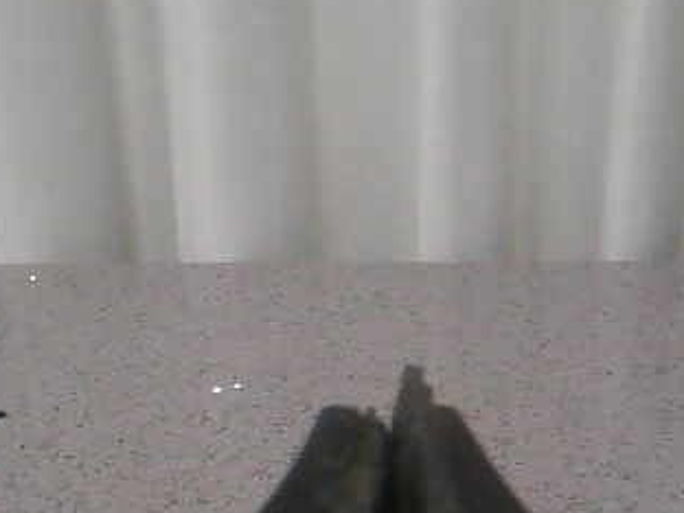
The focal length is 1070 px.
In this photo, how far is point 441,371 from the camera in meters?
0.619

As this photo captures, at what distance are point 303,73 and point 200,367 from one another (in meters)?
0.221

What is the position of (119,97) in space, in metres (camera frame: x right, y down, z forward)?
(-0.156, -0.112, 0.764)

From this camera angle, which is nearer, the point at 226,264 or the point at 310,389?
the point at 310,389

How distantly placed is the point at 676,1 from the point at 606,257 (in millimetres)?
183

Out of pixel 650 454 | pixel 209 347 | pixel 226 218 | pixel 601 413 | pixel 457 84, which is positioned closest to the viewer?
pixel 650 454

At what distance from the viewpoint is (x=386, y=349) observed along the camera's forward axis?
0.649 metres

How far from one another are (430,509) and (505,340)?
0.563 meters

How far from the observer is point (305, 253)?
78.8cm

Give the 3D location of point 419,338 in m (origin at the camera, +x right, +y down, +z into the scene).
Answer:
(0.048, 0.050, 0.659)

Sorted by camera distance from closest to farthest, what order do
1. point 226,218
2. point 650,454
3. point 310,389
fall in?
point 650,454 → point 310,389 → point 226,218

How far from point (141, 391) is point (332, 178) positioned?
0.745 feet

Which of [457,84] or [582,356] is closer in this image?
[582,356]

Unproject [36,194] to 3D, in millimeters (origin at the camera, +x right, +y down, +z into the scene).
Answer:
(-216, -45, 776)

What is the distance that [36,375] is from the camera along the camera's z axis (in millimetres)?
638

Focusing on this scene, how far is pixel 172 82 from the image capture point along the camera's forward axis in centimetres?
73.8

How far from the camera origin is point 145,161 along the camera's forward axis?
77.6 cm

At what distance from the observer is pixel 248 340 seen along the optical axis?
0.666 m

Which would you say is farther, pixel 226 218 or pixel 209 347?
pixel 226 218

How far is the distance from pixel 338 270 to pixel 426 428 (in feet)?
2.148

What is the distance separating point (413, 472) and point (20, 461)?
486 millimetres

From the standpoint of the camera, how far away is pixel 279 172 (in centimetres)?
76.3

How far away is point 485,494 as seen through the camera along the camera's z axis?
9.8 cm
